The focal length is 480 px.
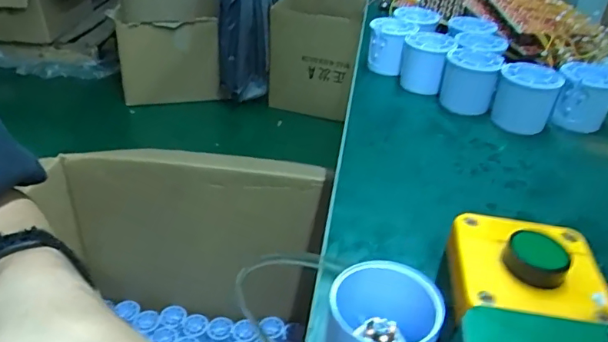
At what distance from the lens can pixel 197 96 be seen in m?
2.01

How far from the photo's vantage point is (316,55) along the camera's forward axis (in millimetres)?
1956

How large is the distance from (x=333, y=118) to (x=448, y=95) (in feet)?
4.98

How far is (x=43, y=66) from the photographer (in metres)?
2.25

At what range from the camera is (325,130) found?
203.4 centimetres

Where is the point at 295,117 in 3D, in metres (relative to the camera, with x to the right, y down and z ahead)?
(-0.037, -0.231, 2.086)

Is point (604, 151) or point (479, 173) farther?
point (604, 151)

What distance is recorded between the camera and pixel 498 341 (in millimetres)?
193

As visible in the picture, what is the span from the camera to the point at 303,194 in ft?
3.00

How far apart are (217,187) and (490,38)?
1.896 feet

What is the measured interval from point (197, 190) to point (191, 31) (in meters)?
1.05

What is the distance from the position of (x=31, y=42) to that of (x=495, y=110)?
2378mm

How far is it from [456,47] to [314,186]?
446mm

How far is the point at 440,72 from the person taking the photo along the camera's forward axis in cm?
51.8

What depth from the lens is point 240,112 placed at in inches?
82.94

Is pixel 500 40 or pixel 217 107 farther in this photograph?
pixel 217 107

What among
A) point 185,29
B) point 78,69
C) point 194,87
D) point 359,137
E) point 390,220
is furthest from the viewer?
point 78,69

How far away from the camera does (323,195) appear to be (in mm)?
902

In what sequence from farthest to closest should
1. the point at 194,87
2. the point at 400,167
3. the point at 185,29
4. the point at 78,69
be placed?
1. the point at 78,69
2. the point at 194,87
3. the point at 185,29
4. the point at 400,167

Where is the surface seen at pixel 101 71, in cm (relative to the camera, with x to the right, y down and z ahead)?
(-96.5, -47.1, 227.7)

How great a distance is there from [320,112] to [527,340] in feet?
6.14

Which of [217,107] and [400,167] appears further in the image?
[217,107]

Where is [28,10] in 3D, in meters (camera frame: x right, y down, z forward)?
(-1.220, -0.712, 2.117)
